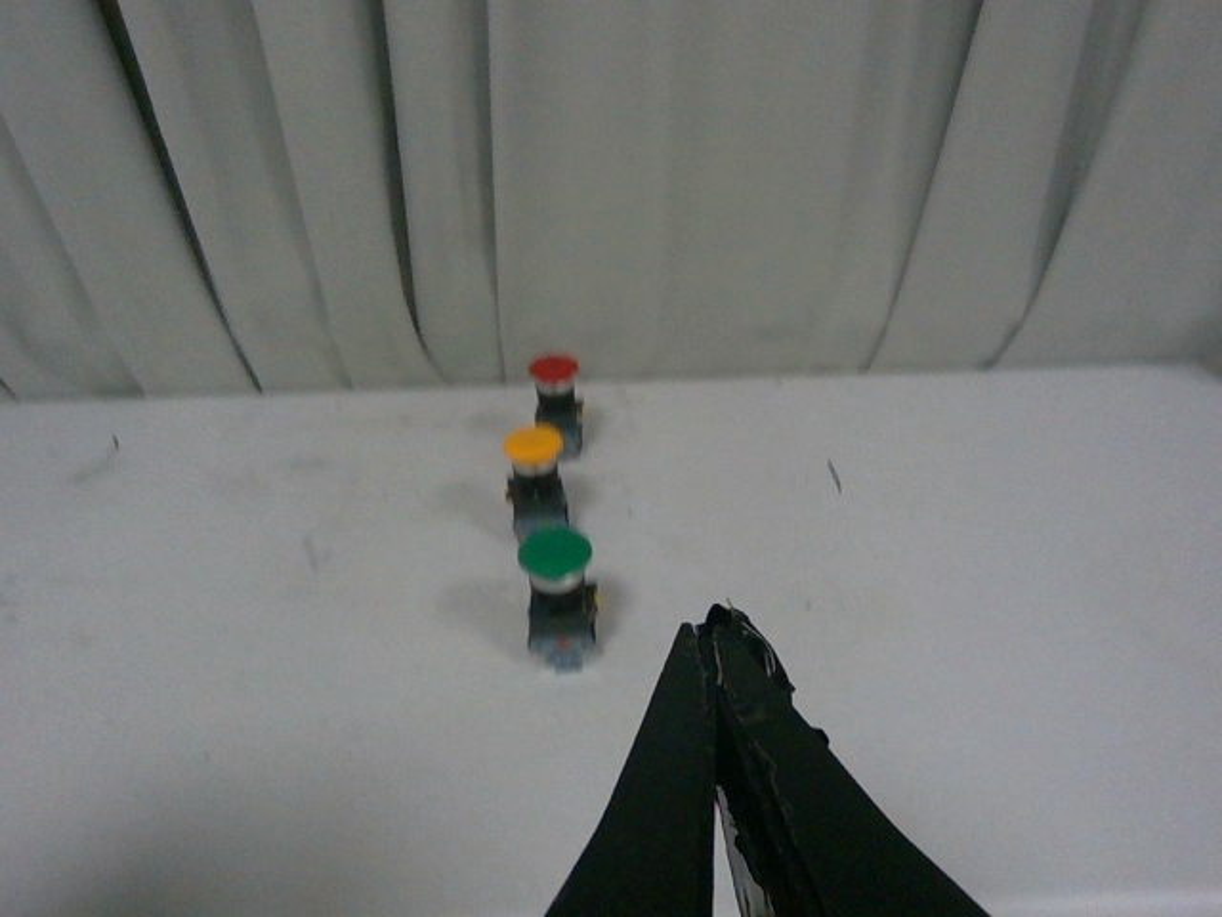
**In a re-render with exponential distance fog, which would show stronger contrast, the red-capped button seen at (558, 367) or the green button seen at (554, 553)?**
the green button

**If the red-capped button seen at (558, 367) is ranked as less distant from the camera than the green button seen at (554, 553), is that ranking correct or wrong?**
wrong

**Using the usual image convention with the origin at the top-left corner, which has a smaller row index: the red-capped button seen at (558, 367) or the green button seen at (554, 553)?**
the red-capped button

